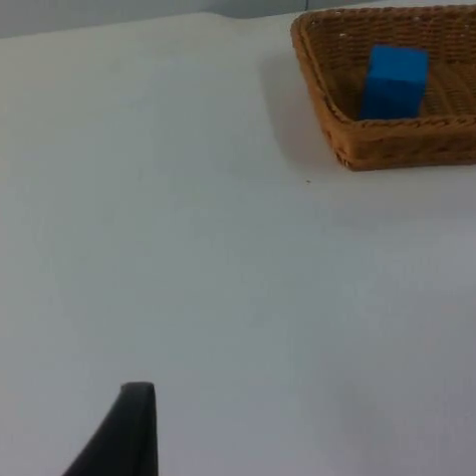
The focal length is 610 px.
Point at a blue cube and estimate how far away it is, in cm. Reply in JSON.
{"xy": [399, 69], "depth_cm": 53.9}
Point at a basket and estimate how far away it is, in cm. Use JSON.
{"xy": [333, 40], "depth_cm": 62.4}
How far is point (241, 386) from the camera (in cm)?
42.2
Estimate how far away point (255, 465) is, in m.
0.386
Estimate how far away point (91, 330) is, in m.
0.455
